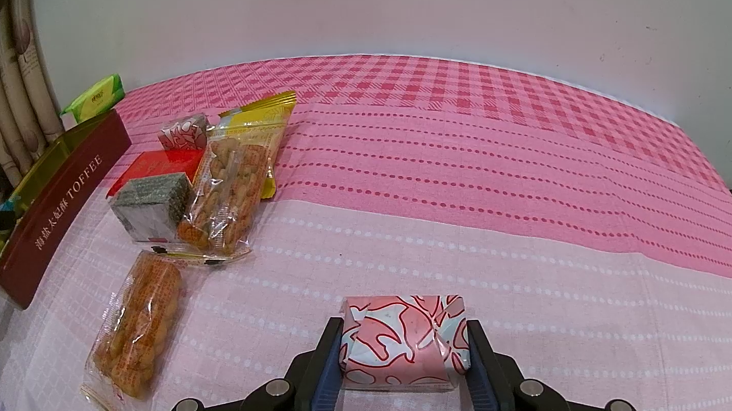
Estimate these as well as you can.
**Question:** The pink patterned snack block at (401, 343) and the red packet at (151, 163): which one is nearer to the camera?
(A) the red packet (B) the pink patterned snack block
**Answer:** (B)

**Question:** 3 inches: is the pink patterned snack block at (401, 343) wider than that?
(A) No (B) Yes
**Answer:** (A)

